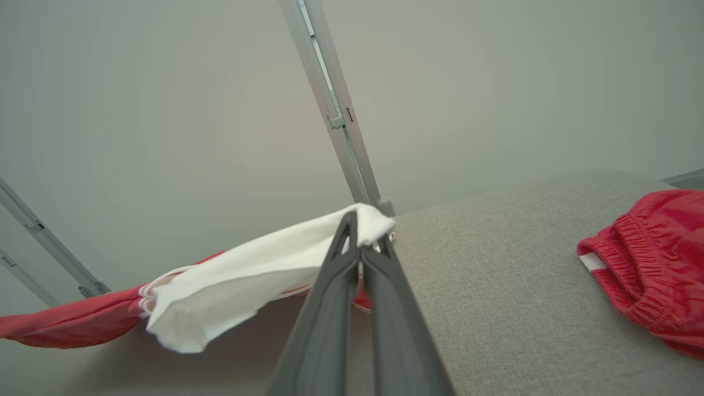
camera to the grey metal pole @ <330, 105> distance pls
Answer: Estimated at 53.3 centimeters.
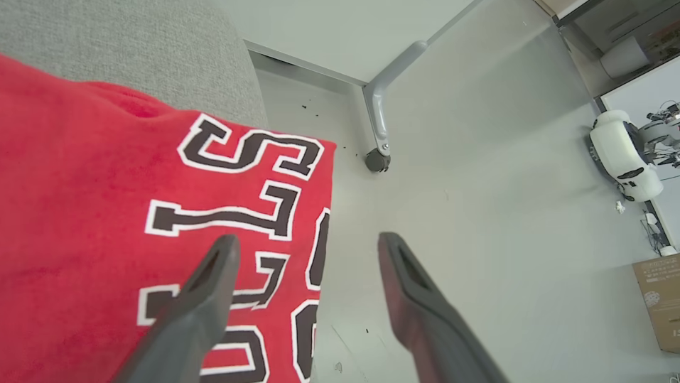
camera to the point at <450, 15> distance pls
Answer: Estimated at 77.2 centimeters.
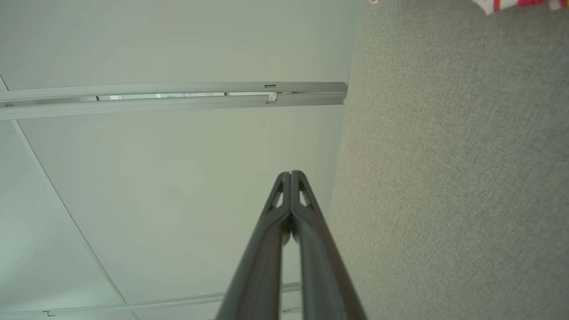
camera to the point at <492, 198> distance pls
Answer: Estimated at 15.7 centimeters.
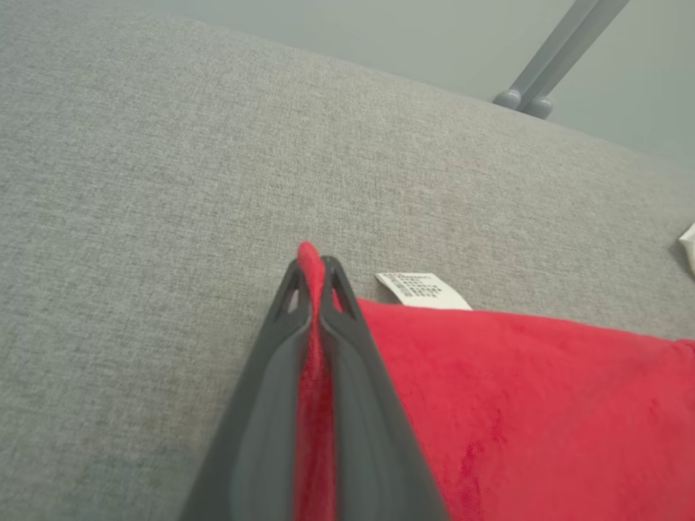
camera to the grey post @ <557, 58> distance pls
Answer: Estimated at 52.7 centimeters.
